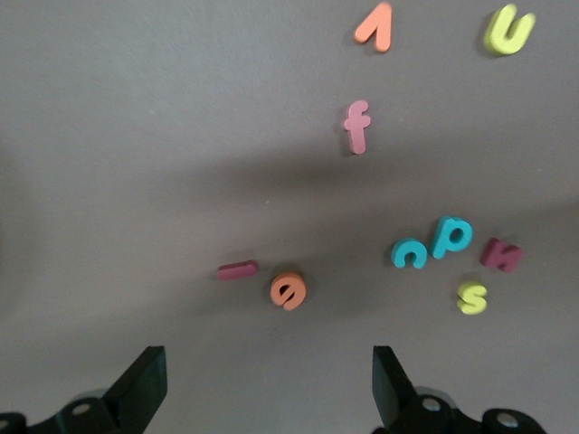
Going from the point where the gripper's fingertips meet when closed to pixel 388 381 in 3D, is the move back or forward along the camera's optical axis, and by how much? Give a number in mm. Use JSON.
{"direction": "back", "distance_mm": 42}

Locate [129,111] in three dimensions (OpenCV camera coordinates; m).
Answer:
(-0.100, -0.067, 0.215)

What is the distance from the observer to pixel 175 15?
0.201m

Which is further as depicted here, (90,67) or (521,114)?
(521,114)

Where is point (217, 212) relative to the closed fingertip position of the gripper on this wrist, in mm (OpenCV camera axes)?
(-40, -68, 74)

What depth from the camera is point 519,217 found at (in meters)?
0.259

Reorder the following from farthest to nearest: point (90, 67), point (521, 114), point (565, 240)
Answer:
point (565, 240), point (521, 114), point (90, 67)

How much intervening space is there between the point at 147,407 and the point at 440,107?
232 mm

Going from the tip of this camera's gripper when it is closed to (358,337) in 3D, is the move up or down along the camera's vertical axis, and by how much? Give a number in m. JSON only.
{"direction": "down", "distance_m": 0.031}

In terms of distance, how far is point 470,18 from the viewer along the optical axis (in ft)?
0.703

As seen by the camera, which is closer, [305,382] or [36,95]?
[36,95]

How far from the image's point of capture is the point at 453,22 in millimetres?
214

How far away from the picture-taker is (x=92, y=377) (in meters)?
0.268

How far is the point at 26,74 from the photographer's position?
0.204m

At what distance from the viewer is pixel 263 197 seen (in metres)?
0.238

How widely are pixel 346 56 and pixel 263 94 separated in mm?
56

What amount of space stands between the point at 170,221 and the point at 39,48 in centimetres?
12.4

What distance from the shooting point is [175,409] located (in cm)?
28.4

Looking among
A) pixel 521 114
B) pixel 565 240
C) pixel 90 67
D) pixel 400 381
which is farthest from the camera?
pixel 565 240

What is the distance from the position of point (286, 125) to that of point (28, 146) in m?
0.161

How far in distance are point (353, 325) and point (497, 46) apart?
214mm

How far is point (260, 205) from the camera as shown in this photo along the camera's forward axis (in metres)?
0.239

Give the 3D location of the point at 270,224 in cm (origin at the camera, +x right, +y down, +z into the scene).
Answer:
(-1.5, 0.3, 24.4)

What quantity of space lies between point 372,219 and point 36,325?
10.00 inches

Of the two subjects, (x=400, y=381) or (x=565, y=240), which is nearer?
(x=400, y=381)

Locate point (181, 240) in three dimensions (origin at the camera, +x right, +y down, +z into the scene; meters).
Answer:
(-0.077, 0.013, 0.242)

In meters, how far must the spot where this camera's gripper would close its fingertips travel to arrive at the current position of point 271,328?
0.107
